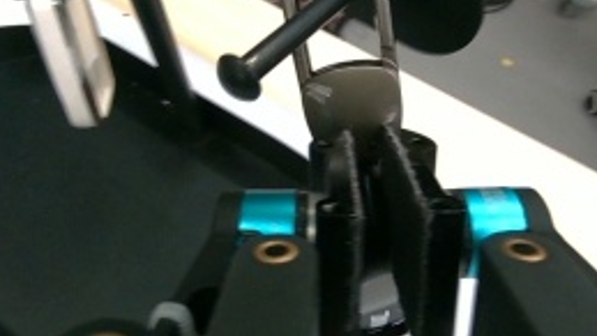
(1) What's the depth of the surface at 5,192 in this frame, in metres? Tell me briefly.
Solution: Around 0.269 m.
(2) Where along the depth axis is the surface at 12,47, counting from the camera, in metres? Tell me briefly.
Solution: 0.306 m, roughly.
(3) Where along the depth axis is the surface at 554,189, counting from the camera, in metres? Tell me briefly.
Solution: Roughly 0.305 m.
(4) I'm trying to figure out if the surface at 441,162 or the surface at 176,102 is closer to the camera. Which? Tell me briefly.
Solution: The surface at 176,102, I think.
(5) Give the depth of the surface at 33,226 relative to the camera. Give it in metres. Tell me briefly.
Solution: It's about 0.261 m away.
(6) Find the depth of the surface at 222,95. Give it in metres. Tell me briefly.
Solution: 0.316 m.
